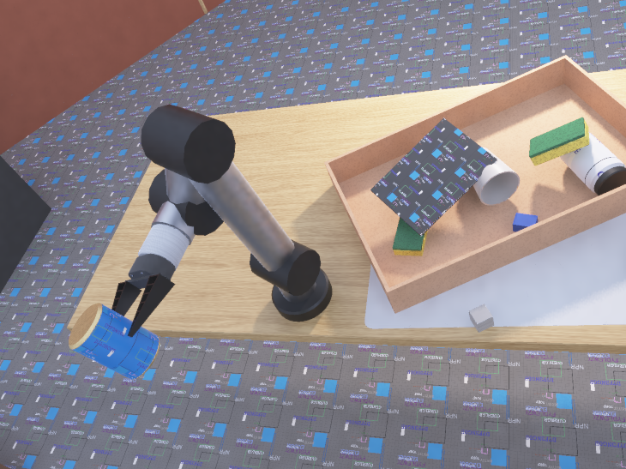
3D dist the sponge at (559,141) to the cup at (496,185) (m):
0.15
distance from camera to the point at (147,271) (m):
0.89
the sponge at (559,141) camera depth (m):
1.12
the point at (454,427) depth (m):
1.77
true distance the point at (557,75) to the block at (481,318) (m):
0.66
